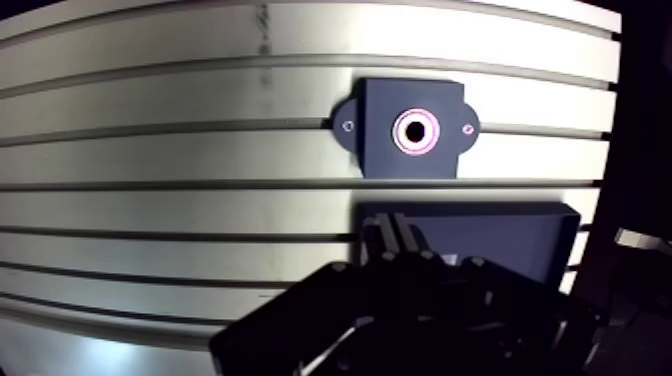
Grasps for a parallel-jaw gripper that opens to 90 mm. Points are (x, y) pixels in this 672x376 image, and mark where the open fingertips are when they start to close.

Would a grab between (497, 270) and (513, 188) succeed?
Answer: Yes

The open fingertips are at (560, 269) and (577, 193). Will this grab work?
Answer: No

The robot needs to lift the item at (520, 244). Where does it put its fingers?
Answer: [[488, 263], [503, 192]]

